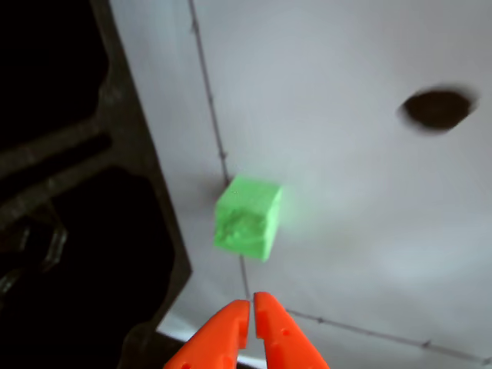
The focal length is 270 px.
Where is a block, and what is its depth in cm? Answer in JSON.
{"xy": [246, 216], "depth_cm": 12.7}
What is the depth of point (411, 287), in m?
0.150
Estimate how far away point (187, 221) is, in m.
0.183
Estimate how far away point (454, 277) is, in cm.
13.7
